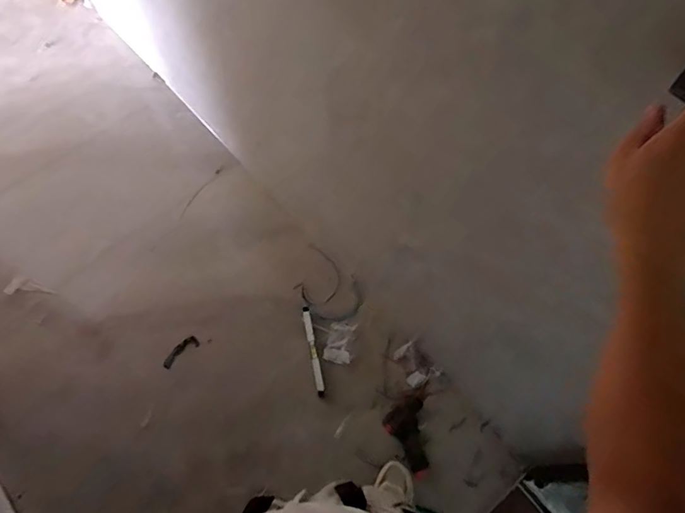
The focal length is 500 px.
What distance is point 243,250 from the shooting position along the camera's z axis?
180.4 centimetres

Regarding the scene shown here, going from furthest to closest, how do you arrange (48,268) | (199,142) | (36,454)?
(199,142) → (48,268) → (36,454)

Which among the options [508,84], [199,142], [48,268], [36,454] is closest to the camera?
[508,84]

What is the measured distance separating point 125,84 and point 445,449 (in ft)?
6.254

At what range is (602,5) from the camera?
0.478m

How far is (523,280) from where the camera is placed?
1.535m

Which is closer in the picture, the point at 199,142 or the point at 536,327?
the point at 536,327

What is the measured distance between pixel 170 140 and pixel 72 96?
1.584 feet

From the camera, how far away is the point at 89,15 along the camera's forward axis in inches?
88.91

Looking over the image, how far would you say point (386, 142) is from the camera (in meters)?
1.718

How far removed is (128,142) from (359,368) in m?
1.326

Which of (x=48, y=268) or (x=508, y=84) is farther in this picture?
(x=48, y=268)

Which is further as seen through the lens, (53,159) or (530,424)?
(53,159)

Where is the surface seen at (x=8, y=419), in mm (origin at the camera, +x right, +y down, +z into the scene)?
(-1028, 502, 1547)

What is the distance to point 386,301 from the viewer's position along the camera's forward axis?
167.8 centimetres

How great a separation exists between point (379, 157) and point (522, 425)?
3.240 ft

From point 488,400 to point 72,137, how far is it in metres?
1.884

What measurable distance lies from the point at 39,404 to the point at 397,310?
116.8 cm

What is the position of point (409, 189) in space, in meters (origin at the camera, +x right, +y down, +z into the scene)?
(0.225, -0.228, 1.703)

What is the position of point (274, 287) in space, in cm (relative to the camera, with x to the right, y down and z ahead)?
(-23.7, 10.6, 174.2)

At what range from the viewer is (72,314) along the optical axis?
1688 mm

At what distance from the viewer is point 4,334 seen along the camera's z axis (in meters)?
1.655

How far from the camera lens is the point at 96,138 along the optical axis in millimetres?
2059
